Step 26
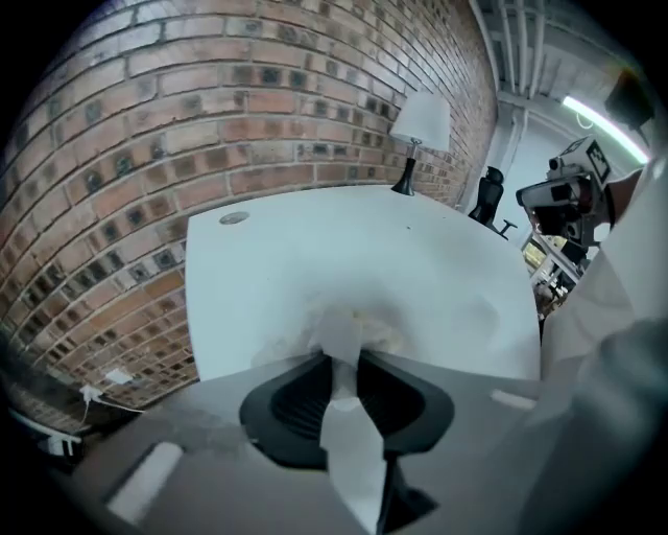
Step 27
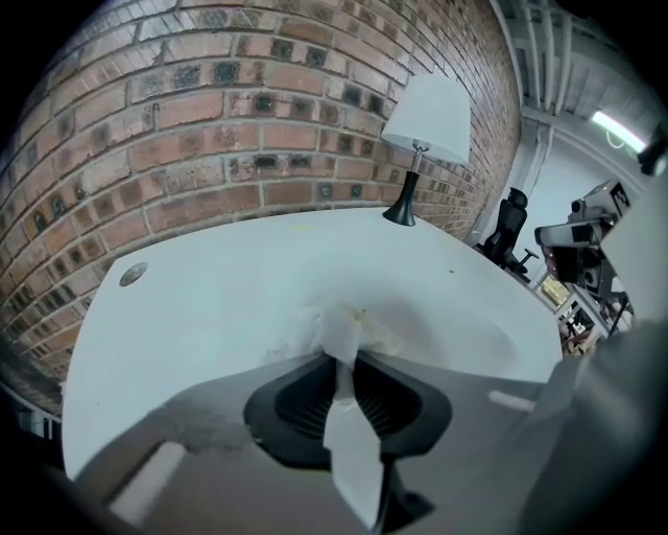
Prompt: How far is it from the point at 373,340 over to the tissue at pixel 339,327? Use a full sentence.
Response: As the crow flies, the point at 373,340 to the tissue at pixel 339,327 is 29mm.

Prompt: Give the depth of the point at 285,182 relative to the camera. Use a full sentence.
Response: The point at 285,182 appears at a camera distance of 302mm.

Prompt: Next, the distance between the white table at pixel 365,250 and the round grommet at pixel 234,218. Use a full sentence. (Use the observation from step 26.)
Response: Measured in 3D, the distance from the white table at pixel 365,250 to the round grommet at pixel 234,218 is 248mm.

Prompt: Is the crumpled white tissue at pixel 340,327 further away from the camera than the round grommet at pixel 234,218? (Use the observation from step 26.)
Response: no

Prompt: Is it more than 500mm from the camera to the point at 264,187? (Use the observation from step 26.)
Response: no

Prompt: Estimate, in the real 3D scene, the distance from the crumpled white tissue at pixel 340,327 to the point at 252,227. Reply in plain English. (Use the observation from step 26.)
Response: Straight-line distance, the crumpled white tissue at pixel 340,327 to the point at 252,227: 228mm.

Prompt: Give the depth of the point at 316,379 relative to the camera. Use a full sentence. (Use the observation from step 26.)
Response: The camera is separated from the point at 316,379 by 82mm.

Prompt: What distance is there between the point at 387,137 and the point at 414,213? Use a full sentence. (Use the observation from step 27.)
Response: The point at 387,137 and the point at 414,213 sit about 410mm from each other.

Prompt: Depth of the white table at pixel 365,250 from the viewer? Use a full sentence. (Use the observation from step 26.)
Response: The white table at pixel 365,250 lies at roughly 221mm from the camera.

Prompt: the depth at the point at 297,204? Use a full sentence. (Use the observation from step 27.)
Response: By my estimate, the point at 297,204 is 349mm from the camera.

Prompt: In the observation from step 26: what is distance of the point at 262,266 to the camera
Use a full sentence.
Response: Relative to the camera, the point at 262,266 sits at a depth of 174mm.

